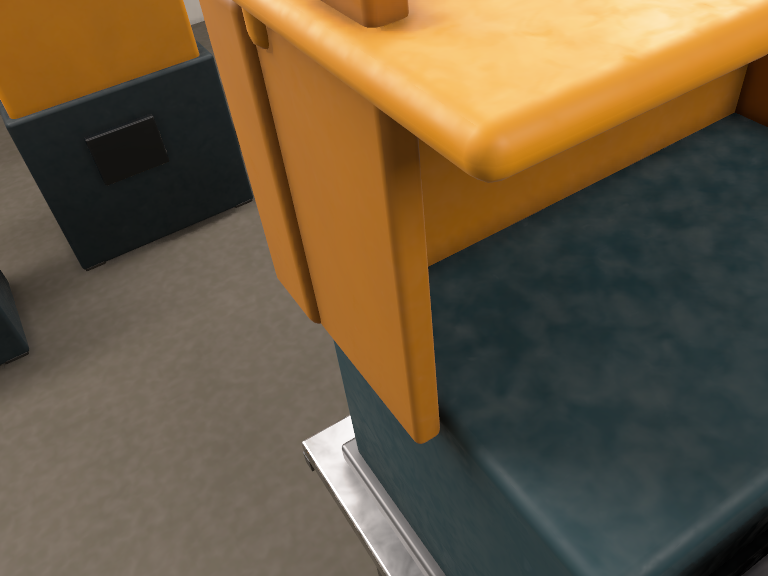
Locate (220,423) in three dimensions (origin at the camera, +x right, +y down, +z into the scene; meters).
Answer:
(-0.611, 0.506, 2.586)

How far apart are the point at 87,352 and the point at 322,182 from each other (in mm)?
2552

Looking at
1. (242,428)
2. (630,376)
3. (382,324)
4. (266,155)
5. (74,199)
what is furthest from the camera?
(74,199)

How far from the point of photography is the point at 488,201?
1009 mm

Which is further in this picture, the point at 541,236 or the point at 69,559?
the point at 69,559

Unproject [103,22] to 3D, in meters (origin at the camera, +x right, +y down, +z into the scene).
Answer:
(-1.116, -1.056, 2.754)

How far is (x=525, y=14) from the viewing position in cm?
46.1

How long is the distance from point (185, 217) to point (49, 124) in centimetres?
77.6

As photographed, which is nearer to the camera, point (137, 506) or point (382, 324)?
point (382, 324)

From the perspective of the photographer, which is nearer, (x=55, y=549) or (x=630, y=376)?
(x=630, y=376)

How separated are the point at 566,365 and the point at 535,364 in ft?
0.124

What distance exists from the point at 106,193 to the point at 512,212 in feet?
8.412

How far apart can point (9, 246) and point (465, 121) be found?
3.694 meters

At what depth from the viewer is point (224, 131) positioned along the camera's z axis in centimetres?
328.1

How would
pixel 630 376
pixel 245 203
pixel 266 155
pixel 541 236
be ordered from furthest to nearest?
pixel 245 203 → pixel 541 236 → pixel 630 376 → pixel 266 155

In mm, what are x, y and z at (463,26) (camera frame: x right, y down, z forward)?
(53, -173, 458)

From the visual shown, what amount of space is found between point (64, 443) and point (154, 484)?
1.440 feet

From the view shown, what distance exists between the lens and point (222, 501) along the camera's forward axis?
2350 millimetres

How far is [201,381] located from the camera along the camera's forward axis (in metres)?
2.743

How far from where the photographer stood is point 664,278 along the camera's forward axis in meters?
0.954

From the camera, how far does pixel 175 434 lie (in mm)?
2570

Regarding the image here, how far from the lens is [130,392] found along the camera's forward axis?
8.985ft

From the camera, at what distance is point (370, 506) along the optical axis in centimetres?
135.3
